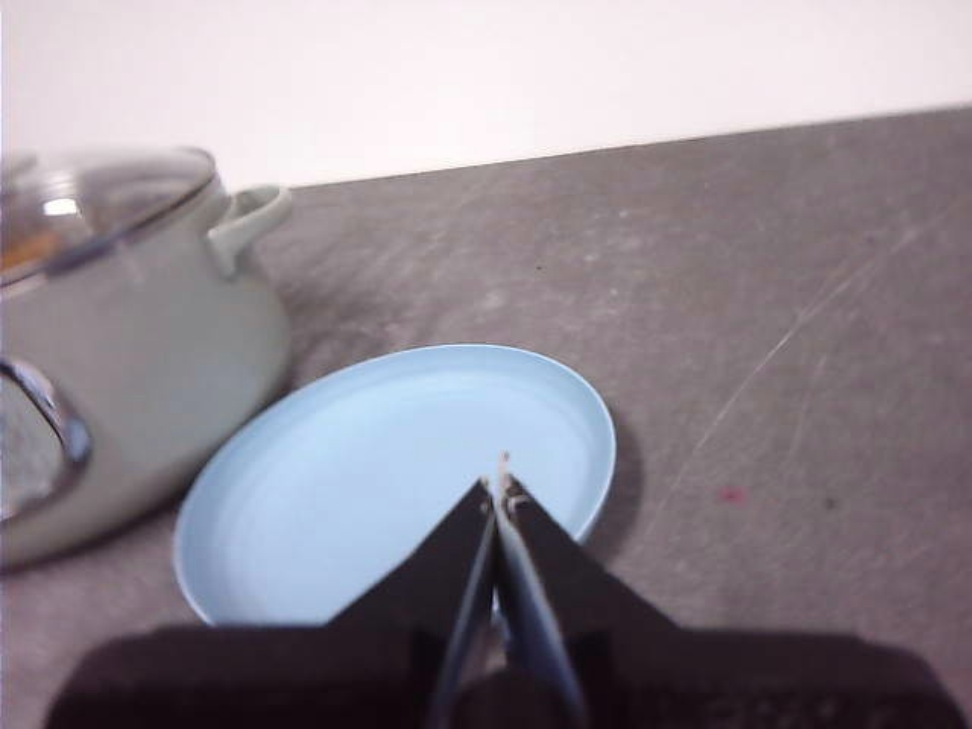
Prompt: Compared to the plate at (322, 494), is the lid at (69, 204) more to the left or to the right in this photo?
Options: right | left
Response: left

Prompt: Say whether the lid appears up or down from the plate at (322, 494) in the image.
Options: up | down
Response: up

